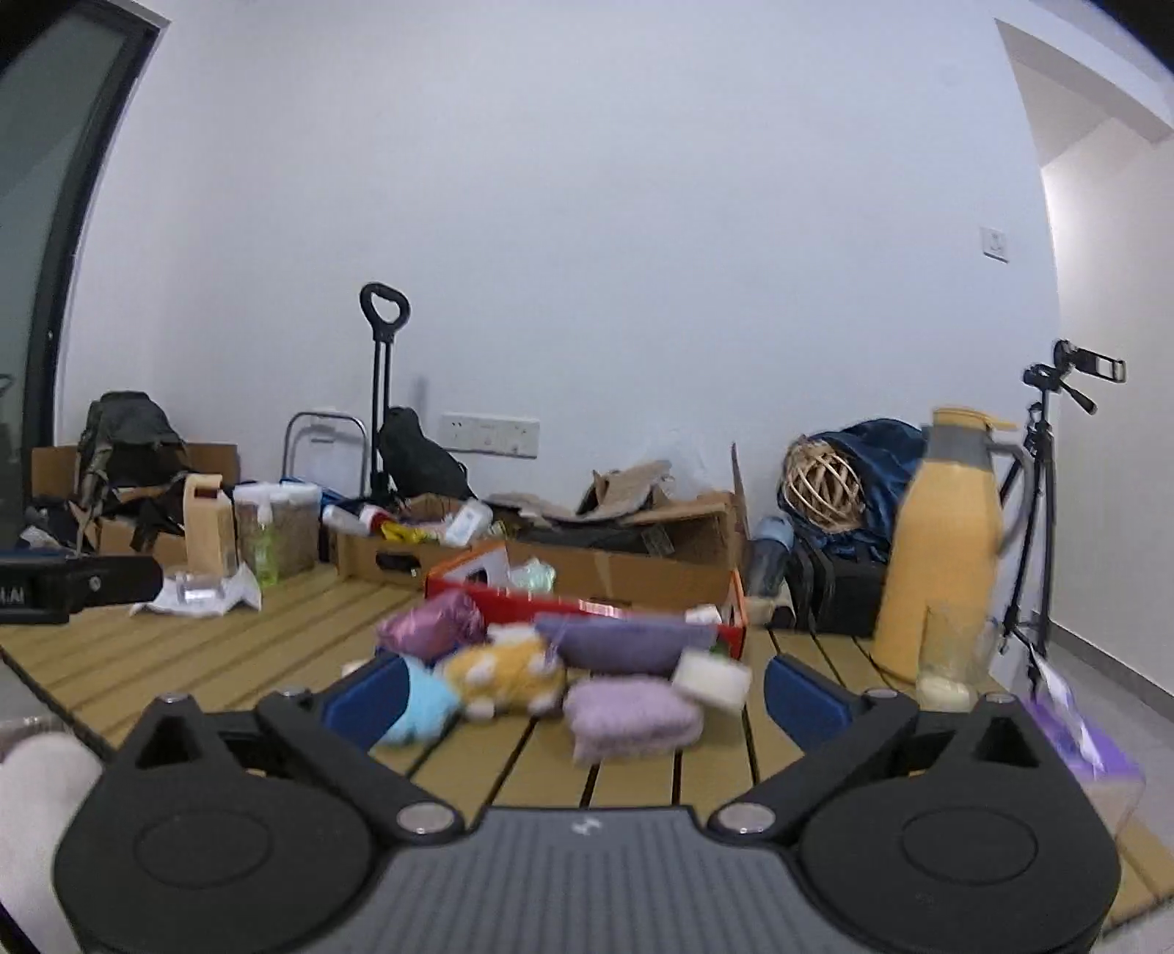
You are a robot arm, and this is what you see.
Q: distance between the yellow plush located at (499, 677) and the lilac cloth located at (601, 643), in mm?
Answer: Around 85 mm
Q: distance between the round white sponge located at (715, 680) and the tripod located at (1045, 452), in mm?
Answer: Around 955 mm
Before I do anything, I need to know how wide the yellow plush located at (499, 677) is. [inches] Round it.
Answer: Around 2 in
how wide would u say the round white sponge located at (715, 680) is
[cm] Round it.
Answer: Around 4 cm
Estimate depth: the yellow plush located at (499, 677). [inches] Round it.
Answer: Around 16 in
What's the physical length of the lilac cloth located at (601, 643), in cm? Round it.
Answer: Around 12 cm
